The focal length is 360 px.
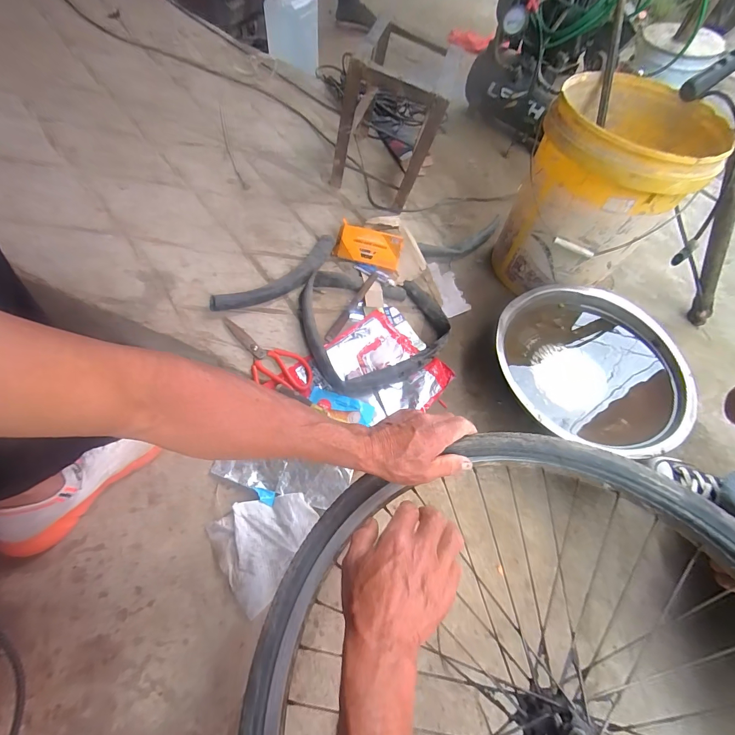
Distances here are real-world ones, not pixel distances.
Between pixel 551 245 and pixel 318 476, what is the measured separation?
667mm

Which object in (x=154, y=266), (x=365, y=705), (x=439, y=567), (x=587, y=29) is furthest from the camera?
(x=587, y=29)

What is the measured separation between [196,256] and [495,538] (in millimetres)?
758

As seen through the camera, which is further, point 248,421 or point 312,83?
point 312,83

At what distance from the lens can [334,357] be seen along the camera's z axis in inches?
28.44

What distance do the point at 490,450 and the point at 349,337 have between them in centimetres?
39.5

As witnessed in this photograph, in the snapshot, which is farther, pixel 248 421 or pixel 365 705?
pixel 248 421

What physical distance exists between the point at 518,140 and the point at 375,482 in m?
1.400

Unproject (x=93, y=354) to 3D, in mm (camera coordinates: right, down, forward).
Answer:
(-202, -10, 266)

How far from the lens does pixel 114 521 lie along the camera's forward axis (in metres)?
0.530

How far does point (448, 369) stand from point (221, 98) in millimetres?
968

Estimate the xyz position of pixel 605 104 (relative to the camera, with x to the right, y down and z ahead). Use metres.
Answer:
(0.491, -0.543, 0.774)

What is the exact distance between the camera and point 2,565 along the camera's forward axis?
49.1 cm

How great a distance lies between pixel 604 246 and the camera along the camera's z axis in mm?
744

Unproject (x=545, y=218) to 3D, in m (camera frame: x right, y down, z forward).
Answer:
(0.362, -0.303, 0.758)

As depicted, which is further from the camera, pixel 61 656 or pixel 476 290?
pixel 476 290

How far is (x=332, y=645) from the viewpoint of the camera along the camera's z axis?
48.3 centimetres

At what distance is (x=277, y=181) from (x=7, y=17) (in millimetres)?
741

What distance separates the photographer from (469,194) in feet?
3.609

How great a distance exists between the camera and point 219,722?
42.9 cm

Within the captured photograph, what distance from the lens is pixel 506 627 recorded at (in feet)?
1.721

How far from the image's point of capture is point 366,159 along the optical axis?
3.692ft

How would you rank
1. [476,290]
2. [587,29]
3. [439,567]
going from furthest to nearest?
[587,29] > [476,290] > [439,567]
